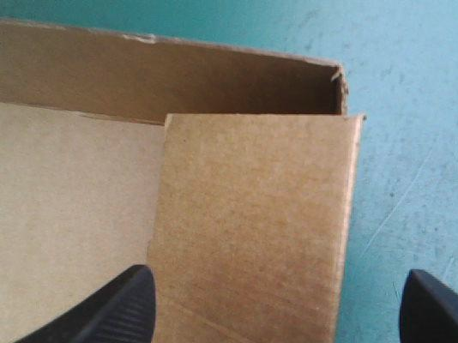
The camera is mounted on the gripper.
Given the gripper's current pointing direction, how far ahead of the fingertips is the box at [195, 160] in inches? 2.7 inches
Sideways, where's the box at [195, 160] compared to the fingertips in inches? left: 1.4 inches
